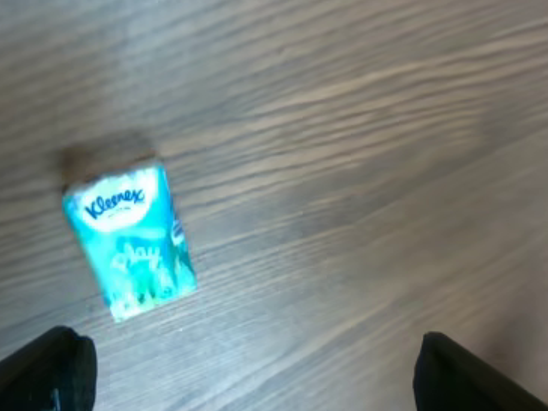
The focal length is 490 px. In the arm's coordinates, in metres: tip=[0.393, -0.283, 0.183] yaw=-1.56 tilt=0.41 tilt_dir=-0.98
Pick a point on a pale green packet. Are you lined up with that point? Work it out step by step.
Pale green packet: at (119, 208)
Spot straight below the gripper: (143, 173)
Offset right in the picture ≈ -0.013 m
Offset up in the picture ≈ -0.017 m
Picture right, in the arm's axes = (cos(yaw), sin(yaw)) = (cos(-1.56), sin(-1.56)) = (0.011, -1.000)
Picture up, in the arm's axes = (-sin(yaw), cos(yaw)) = (1.000, 0.011)
Move = offset right × picture right + offset up × picture up = -0.013 × (0.011, -1.000) + (-0.017) × (1.000, 0.011) = (-0.017, 0.013) m
Target = tip + move = (0.393, -0.283) + (-0.017, 0.013) = (0.376, -0.270) m
Length of the move = √((-0.017)² + 0.013²) = 0.021 m
Lined up (within 0.02 m)? 0.021 ≥ 0.02, so no
